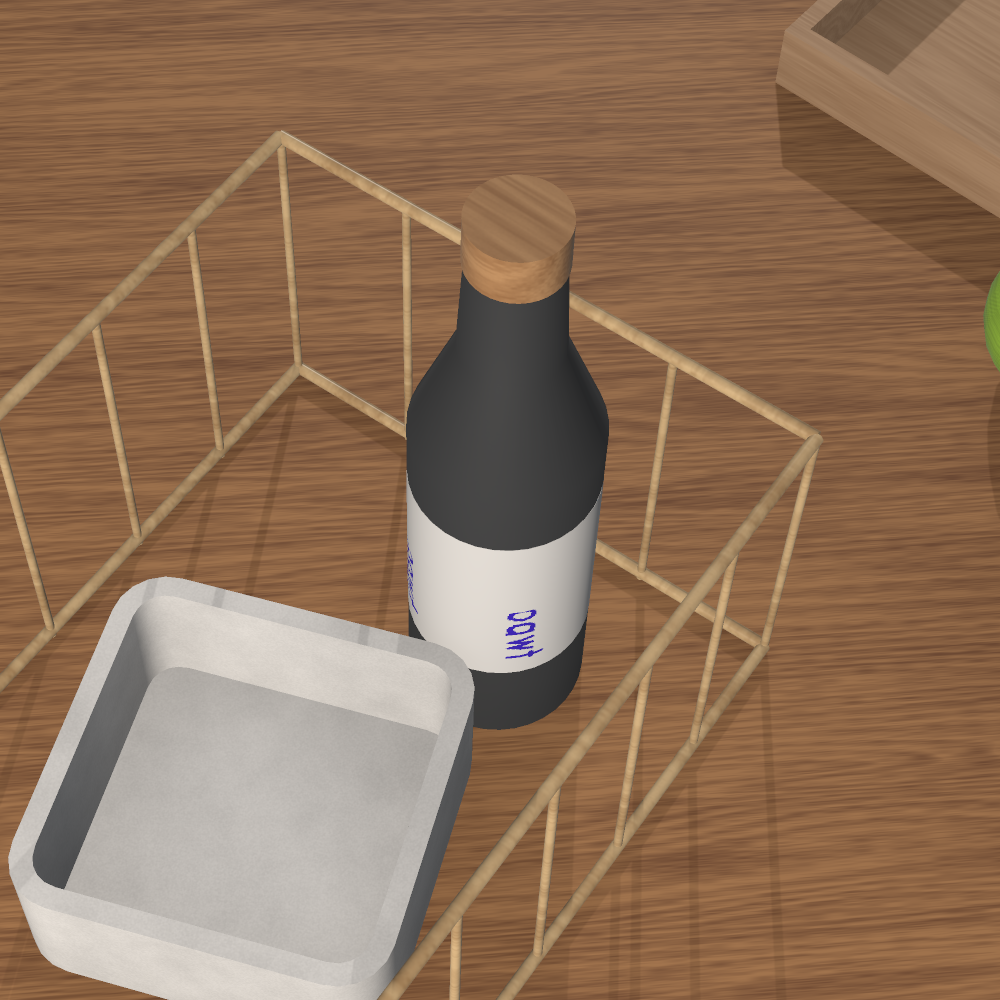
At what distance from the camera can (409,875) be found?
68.2cm

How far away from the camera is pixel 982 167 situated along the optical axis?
0.884m

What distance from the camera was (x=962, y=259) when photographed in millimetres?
885

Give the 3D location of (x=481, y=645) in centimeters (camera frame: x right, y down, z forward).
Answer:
(-0.6, 4.6, 71.9)

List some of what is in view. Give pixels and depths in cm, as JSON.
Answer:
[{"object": "bottle", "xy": [508, 462], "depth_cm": 64.1}]

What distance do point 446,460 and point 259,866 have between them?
0.550 feet

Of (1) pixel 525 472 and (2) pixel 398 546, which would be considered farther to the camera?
(2) pixel 398 546

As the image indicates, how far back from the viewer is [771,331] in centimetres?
86.2

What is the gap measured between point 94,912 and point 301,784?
99mm

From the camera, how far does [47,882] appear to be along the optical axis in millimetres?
706

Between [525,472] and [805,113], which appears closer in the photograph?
[525,472]

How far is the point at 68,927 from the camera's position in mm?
681

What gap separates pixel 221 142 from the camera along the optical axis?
907mm

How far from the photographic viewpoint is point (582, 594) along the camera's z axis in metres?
0.720

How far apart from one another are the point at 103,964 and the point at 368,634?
0.132 meters

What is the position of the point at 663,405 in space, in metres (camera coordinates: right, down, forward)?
(0.052, -0.030, 0.712)

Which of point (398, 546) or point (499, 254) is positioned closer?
point (499, 254)

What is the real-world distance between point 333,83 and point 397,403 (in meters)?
0.163
